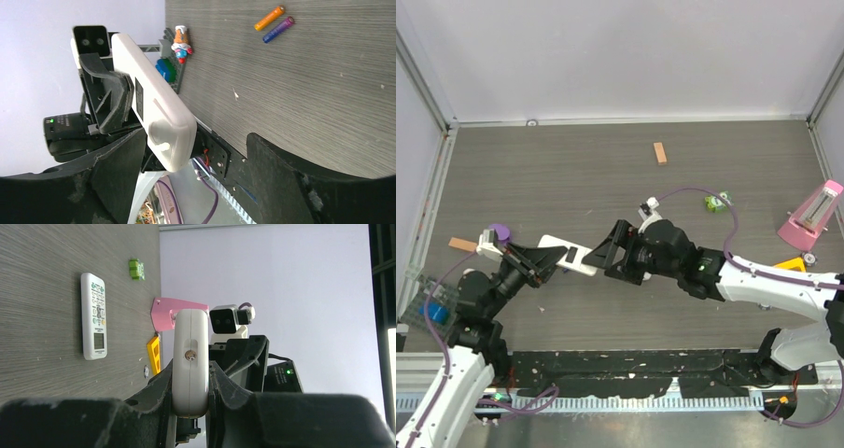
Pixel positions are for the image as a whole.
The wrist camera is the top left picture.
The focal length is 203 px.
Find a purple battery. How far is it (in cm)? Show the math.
Position in the image: (278, 28)
Opposite edges: (264, 42), (292, 18)
Apparent size = √((292 − 264)² + (42 − 18)²) = 37 px
True size ≈ 4.3 cm
Depth = focal length × true size ÷ apparent size = 203 × 4.3 ÷ 37 = 23.6 cm
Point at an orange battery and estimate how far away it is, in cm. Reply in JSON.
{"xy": [269, 18], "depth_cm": 25.1}
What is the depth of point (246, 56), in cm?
30.8
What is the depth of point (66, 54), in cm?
52.7
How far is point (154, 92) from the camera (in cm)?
13.5
